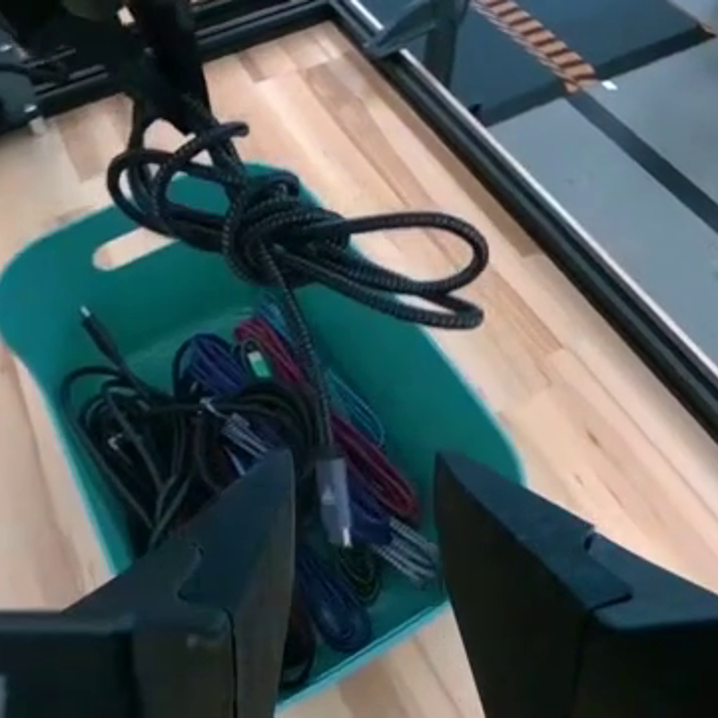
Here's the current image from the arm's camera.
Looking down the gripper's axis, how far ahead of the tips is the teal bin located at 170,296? 328 mm
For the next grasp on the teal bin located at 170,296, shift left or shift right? left
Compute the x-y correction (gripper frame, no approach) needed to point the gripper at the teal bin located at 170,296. left by 106 mm; down by 56 mm
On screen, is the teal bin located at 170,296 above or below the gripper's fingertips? above
